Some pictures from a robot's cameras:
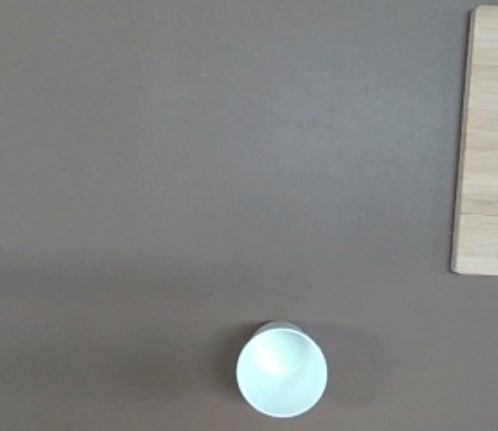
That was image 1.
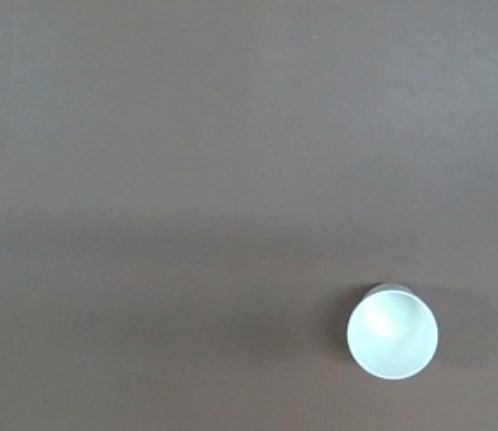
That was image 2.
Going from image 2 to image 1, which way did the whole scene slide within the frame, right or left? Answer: left
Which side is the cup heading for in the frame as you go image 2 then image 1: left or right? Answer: left
